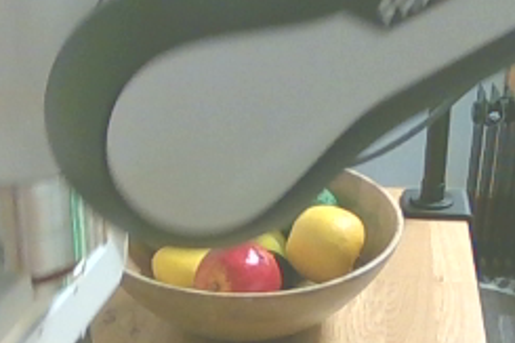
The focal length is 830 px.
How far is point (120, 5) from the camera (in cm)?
26.3
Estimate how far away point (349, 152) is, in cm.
27.7
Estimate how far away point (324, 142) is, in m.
0.271
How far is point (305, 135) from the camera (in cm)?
26.7
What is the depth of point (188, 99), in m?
0.255
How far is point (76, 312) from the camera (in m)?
0.462
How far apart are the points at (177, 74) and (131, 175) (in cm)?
3.6
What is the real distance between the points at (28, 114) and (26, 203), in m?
0.040
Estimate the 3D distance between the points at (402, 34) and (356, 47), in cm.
1.5
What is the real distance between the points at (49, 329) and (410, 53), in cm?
24.1
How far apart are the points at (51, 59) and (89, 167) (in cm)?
8.6
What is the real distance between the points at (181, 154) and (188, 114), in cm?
1.3
